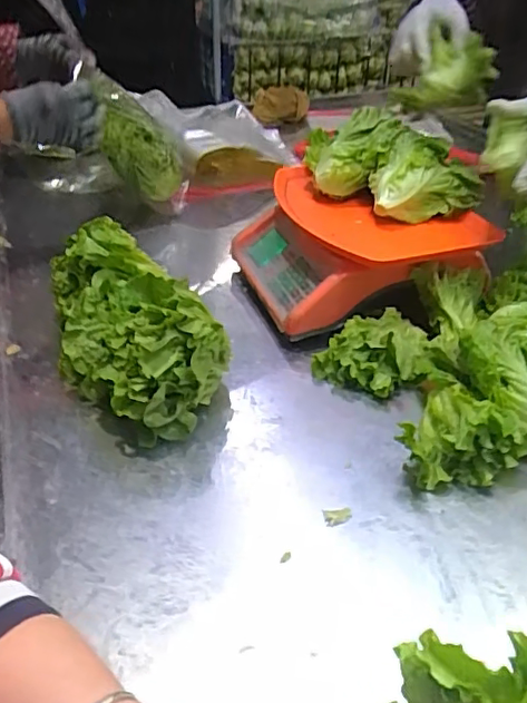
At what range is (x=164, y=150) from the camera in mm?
1024

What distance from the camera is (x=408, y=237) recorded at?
0.840m

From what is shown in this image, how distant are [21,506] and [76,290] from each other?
27.5 centimetres

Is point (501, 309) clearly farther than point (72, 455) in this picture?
Yes

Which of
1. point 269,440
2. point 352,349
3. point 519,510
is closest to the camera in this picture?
point 519,510

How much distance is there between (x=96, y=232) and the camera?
791 mm

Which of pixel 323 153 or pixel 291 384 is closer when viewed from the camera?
pixel 291 384

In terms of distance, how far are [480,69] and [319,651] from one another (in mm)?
762

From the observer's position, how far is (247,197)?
1.218 metres

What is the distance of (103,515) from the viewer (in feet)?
1.908

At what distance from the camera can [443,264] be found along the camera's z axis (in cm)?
82.7

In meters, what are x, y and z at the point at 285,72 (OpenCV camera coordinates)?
(0.084, -1.052, 2.353)

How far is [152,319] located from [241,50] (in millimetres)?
1793

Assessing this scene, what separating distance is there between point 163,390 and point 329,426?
0.192 m

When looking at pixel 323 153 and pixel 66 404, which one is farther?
pixel 323 153

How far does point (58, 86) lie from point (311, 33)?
170.9 cm

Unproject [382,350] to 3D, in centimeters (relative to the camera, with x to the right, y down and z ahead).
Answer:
(13.7, -0.1, 72.3)

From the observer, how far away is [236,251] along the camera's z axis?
37.15 inches

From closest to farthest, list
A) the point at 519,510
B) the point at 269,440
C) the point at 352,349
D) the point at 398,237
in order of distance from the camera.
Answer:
the point at 519,510 < the point at 269,440 < the point at 352,349 < the point at 398,237

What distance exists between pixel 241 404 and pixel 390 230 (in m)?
0.320

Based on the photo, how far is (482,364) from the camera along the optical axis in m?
0.644

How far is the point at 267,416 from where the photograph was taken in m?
0.710

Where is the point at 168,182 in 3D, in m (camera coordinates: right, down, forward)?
(-0.163, -0.292, 1.077)
